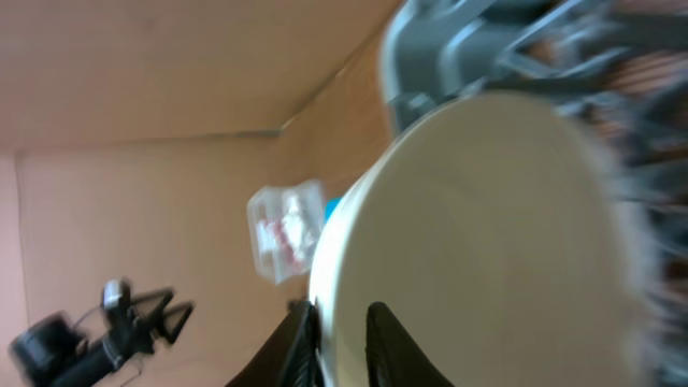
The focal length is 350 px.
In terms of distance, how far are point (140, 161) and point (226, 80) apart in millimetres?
604

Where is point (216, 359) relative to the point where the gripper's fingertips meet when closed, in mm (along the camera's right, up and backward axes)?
(-358, -448, -903)

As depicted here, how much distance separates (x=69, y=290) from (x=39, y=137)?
1.473ft

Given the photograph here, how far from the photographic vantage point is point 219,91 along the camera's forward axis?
0.554 meters

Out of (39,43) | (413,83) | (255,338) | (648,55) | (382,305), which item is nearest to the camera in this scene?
(382,305)

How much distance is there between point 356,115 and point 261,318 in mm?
802

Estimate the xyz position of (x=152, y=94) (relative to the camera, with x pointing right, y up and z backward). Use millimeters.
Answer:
(-281, 146, -515)

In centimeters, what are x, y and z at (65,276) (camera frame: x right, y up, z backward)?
(-72.2, -22.2, -90.4)

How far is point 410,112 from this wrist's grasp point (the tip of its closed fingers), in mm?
151

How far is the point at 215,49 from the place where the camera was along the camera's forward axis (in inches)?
16.12

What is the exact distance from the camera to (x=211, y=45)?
399 mm

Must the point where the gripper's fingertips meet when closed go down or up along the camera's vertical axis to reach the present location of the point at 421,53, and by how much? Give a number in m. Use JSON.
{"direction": "up", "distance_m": 0.121}

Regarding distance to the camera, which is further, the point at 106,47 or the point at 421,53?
the point at 106,47

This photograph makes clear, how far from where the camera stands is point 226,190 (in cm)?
104.5

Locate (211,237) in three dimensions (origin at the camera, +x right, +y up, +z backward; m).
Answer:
(-0.382, -0.133, -1.025)

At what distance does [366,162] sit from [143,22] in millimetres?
284

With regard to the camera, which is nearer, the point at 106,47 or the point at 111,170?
the point at 106,47

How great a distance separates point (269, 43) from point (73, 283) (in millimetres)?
895

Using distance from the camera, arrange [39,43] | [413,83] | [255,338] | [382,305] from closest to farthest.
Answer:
[382,305]
[413,83]
[39,43]
[255,338]

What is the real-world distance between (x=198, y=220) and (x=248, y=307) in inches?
11.78

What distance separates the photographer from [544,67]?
0.205m

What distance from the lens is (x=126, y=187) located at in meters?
0.955

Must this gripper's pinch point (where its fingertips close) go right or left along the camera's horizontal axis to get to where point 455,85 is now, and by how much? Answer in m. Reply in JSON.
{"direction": "right", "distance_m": 0.074}

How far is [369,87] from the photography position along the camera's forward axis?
0.426 metres

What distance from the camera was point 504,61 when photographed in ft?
0.728

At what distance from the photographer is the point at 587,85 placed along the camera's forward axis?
18.8 cm

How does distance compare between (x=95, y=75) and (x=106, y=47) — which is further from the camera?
(x=95, y=75)
